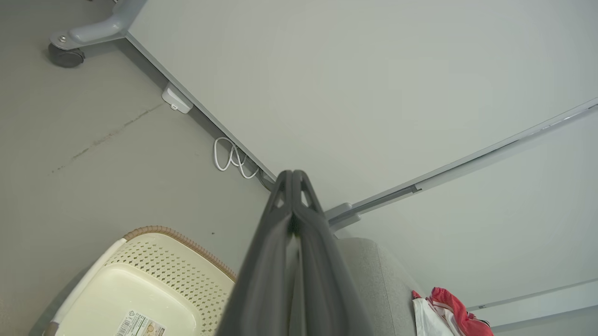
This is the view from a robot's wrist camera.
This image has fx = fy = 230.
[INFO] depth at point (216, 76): 26.9 inches
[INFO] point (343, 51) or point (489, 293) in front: point (343, 51)
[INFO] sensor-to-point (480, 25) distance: 21.3 inches
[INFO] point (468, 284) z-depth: 45.8 inches
